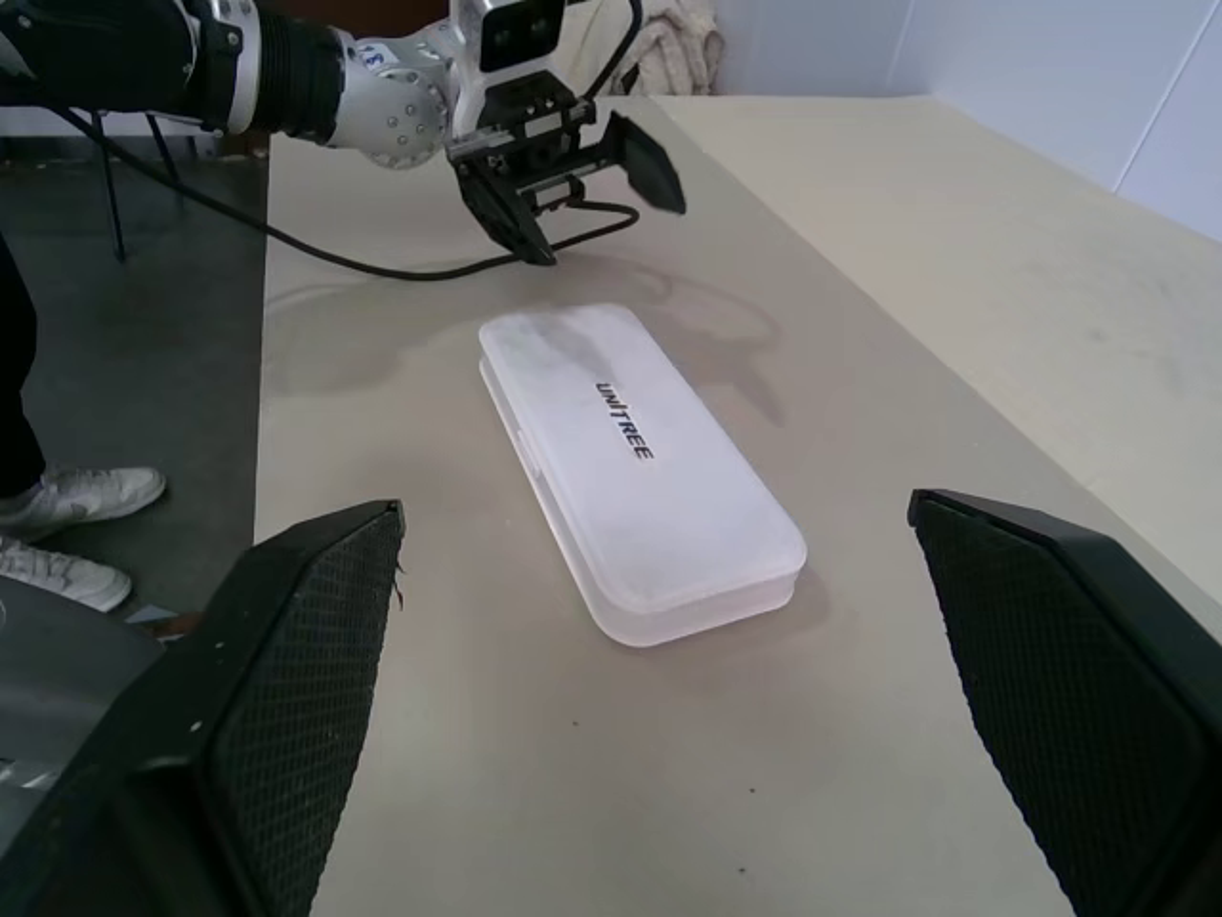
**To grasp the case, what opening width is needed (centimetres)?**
about 9.4 cm

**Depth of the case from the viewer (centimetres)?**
about 33.3 cm

